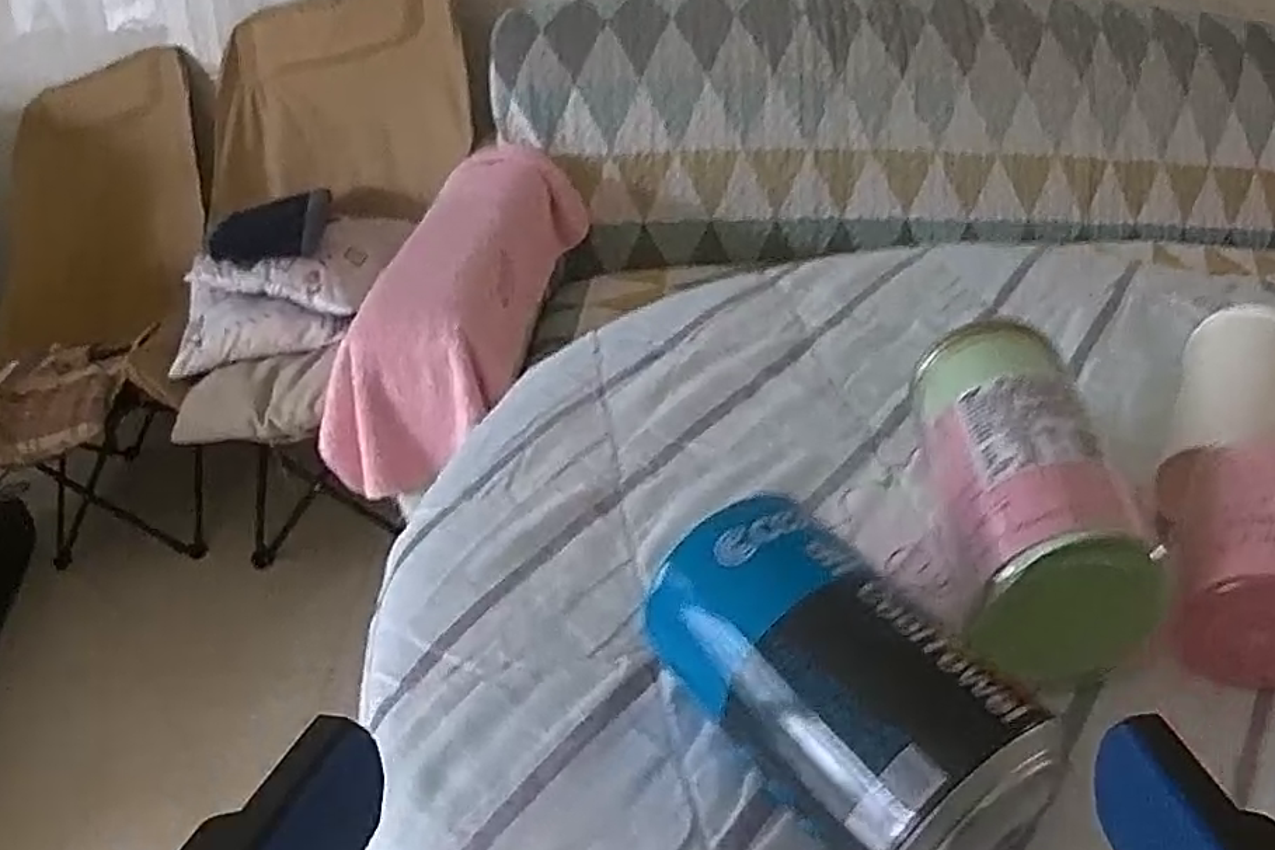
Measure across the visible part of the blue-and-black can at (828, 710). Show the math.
Physical span ≈ 5.7 cm
Opposite edges: (763, 778), (921, 614)
Span in pixels = sqrt((921 - 763)^2 + (778 - 614)^2) = 228 px
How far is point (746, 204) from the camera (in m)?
1.323
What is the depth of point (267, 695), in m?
1.180
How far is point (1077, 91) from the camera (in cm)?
126.4
